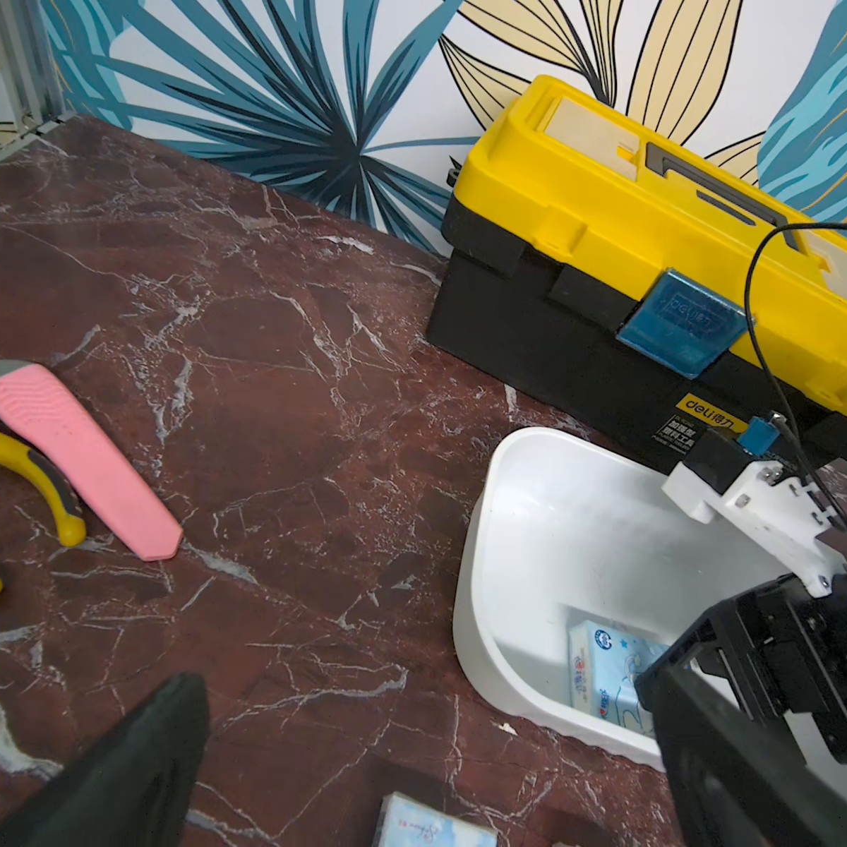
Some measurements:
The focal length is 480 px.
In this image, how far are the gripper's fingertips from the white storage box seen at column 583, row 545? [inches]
roughly 11.1 inches
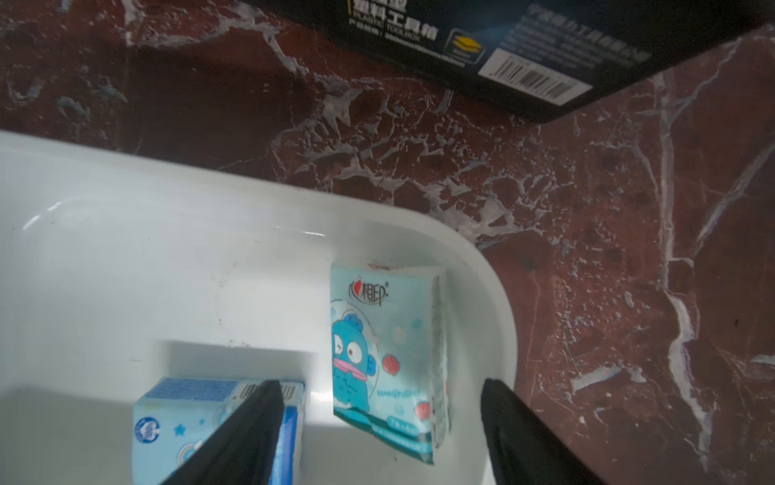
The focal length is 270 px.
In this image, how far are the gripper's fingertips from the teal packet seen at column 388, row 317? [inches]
roughly 1.0 inches
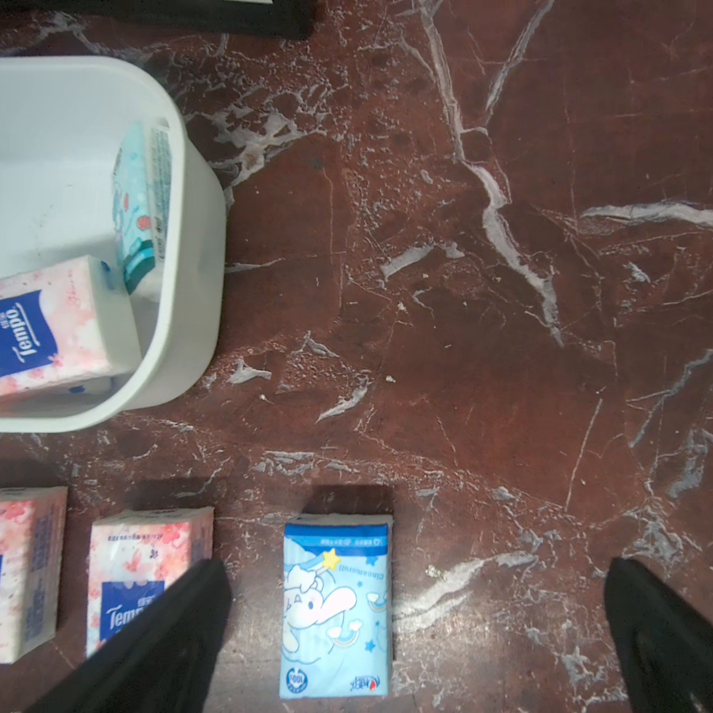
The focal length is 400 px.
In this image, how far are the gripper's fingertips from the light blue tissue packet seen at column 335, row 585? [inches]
roughly 4.8 inches
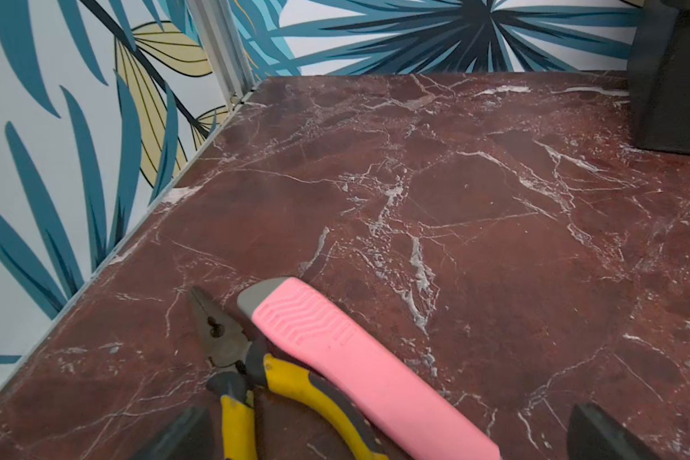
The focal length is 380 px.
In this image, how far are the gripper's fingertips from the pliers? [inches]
roughly 4.8 inches
